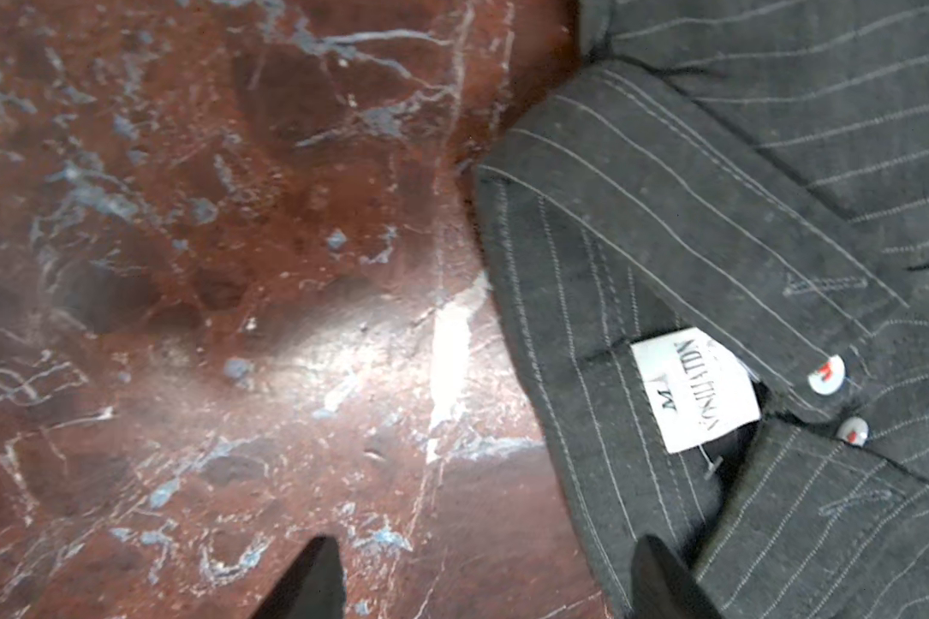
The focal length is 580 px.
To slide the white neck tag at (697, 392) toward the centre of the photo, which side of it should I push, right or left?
Right.
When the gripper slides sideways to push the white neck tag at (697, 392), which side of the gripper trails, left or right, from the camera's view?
Left.
